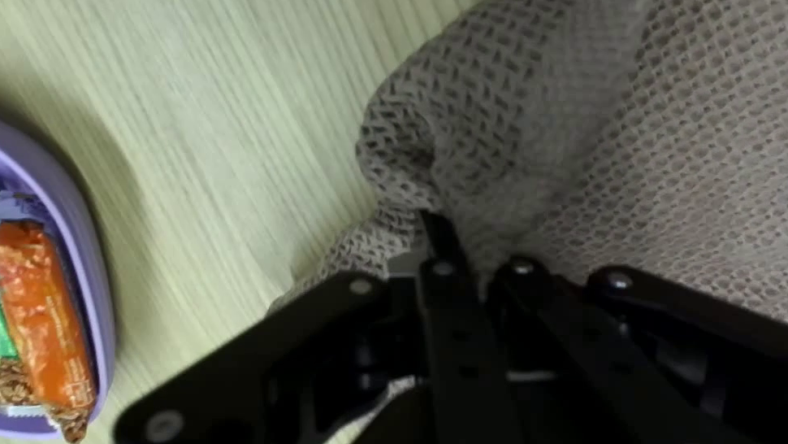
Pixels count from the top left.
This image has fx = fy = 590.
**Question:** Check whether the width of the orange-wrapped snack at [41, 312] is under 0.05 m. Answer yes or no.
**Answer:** yes

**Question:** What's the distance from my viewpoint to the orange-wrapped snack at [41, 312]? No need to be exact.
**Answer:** 0.24 m

